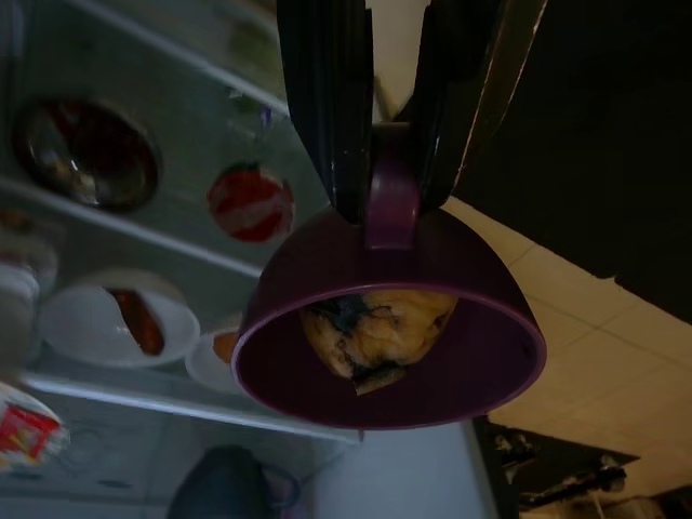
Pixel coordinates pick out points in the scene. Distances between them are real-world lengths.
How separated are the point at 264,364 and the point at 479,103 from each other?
0.358ft

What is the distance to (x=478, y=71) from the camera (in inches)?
2.54

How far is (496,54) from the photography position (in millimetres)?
63

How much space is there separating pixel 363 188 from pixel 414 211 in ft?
0.040

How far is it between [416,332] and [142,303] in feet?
1.101

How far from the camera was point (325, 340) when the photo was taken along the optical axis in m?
0.142

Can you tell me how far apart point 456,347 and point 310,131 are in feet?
0.365

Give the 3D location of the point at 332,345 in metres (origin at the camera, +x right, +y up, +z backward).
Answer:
(-0.004, -0.026, -0.141)

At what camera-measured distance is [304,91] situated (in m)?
0.072

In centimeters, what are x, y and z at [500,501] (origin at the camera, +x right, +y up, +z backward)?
(10.5, -15.7, -28.3)

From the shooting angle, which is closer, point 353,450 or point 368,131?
point 368,131

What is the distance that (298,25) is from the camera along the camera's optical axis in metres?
0.066

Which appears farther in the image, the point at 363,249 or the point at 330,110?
the point at 363,249

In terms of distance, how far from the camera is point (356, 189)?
8.5 cm

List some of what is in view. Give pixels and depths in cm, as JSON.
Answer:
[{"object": "purple cup", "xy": [465, 368], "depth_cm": 15.6}]

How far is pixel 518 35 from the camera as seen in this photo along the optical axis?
0.202 feet

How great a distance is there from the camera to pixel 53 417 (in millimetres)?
283

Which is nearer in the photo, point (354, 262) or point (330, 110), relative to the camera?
point (330, 110)
